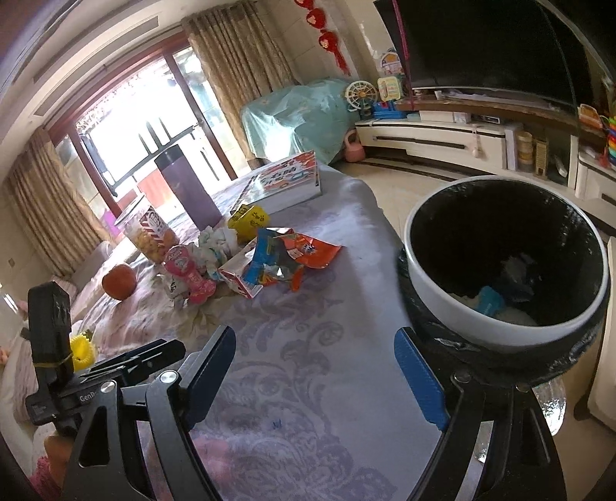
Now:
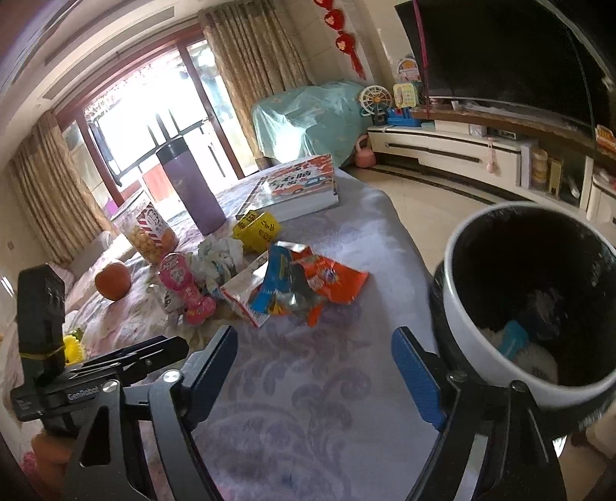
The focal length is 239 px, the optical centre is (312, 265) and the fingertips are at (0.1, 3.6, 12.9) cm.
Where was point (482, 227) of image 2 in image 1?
[443, 201]
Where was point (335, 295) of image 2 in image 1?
[312, 262]
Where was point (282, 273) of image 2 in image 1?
[269, 250]
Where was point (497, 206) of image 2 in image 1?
[460, 181]
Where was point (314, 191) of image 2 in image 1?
[298, 184]
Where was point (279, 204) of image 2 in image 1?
[268, 198]
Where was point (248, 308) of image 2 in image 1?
[242, 281]
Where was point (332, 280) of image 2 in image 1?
[310, 252]
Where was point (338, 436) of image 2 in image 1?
[319, 380]
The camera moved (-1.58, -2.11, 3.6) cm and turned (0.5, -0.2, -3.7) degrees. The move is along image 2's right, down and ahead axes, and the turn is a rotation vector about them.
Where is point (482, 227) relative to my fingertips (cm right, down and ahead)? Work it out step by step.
Same point in image 1: (443, 201)
Lens distortion: too large to triangulate
Estimated depth ≈ 18.0 cm
Right of the camera ≈ 15.9 cm
Down from the camera ≈ -3.5 cm
From the fingertips = (right, down, depth) - fingertips = (15.9, -3.5, 18.0) - (0.1, 3.6, 12.9) = (15.8, -7.1, 5.1) cm
Between the fingers? no
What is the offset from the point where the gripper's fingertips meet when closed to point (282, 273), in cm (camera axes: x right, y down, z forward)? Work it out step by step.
Same point in image 1: (269, 250)
Lens distortion: small
Without the rotation = (269, 250) rotated by (-0.5, 0.2, 3.7) degrees = (271, 249)
Shift in y = 249 - 273 = -24 px
Pixels from centre = 249 - 265 = -16 px
Depth = (focal length * move down - pixels from centre * move ahead) / shift = (239 * (-2.11) - (-16) * 3.6) / (-24) = (-504.29 - (-57.6)) / (-24) = -446.69 / (-24) = 18.6 cm
Right of the camera = (x - centre x) * depth / focal length = (282 - 312) * 18.6 / 239 = -2.3 cm
Down from the camera = (y - centre y) * depth / focal length = (273 - 265) * 18.6 / 239 = 0.6 cm
From the fingertips = (right, down, depth) - fingertips = (-2.3, 0.6, 18.6) - (0.1, 3.6, 12.9) = (-2.4, -3.0, 5.7) cm
Between the fingers? no
